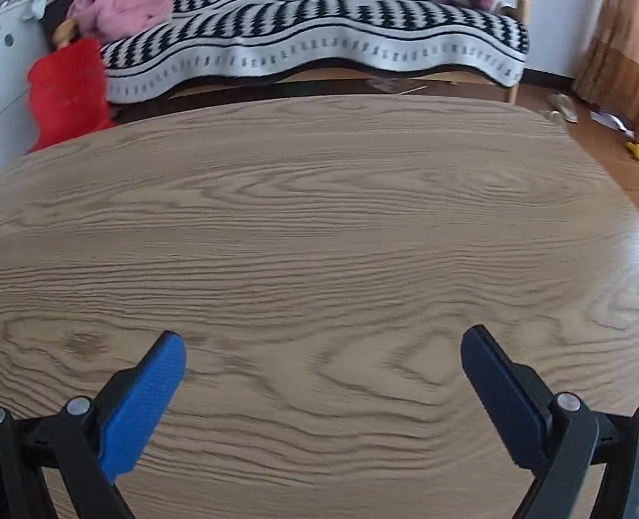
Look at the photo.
* **depth at the spot at (297,300) (inches):** 9.4
* **d(the spot at (411,279), the spot at (302,153)) (inches):** 7.5
* **the spot at (423,276) distance to camera (inches):** 9.7
* **the spot at (249,166) depth (from camera) (inches):** 13.7
* **the spot at (411,279) range from camera (inches):** 9.6
* **distance from the spot at (423,276) to the spot at (395,486) (inches):** 5.9
* **the spot at (441,354) depth from viewpoint (inches):** 8.1
